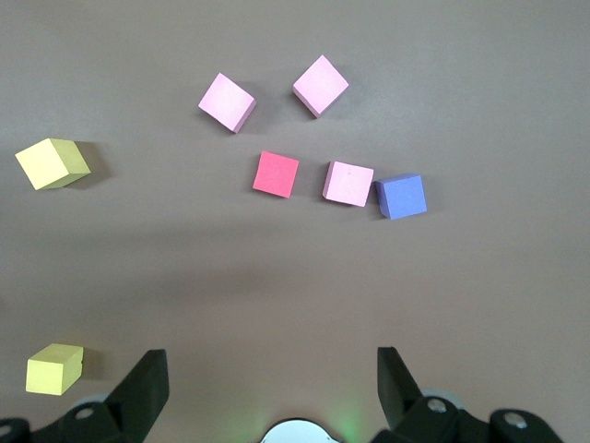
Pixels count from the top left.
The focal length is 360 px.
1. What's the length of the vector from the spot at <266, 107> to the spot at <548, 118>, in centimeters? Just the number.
47.3
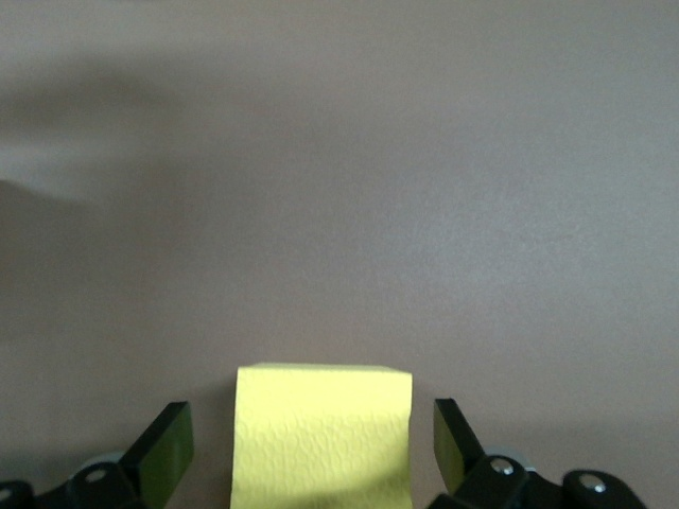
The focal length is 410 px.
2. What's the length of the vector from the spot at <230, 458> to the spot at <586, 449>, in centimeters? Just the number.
17.4
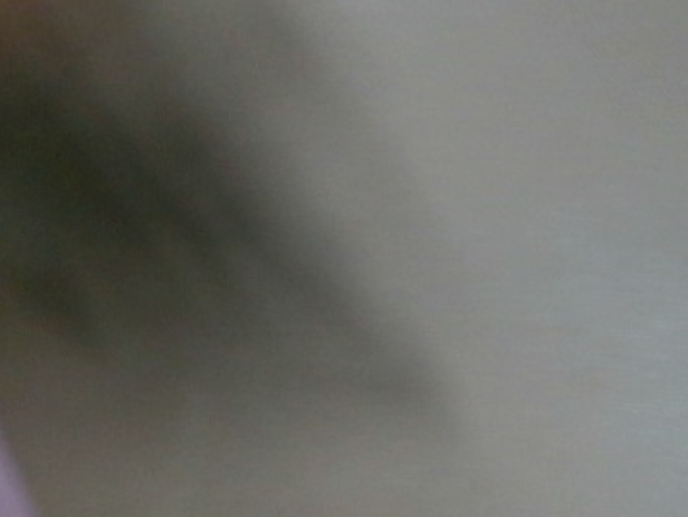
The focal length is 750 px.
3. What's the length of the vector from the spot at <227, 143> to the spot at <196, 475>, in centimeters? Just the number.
11.8
